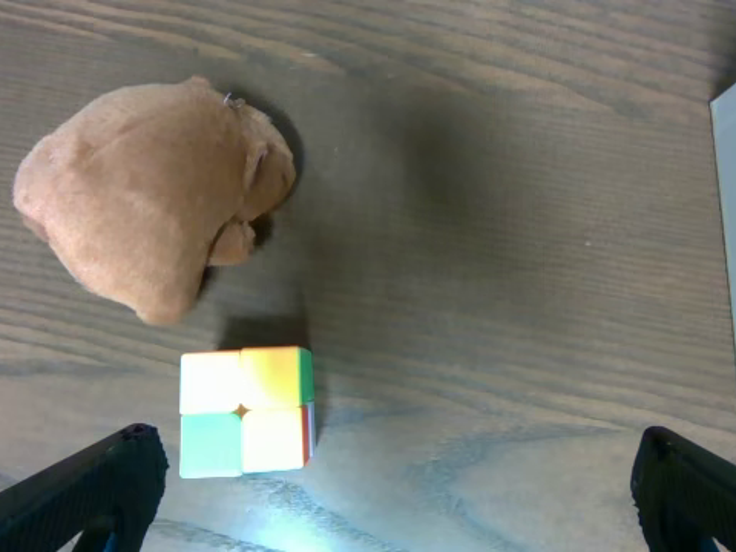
If the small coloured puzzle cube located at [246, 388] slid straight away from the gripper, which way would it move across this image, left or right?
left
If this photo were rotated 180 degrees, would the small coloured puzzle cube located at [246, 388] end up left of centre?
no
Shifting the gripper to the camera's right: is that moving closer to the brown plush toy located at [147, 183]?
no
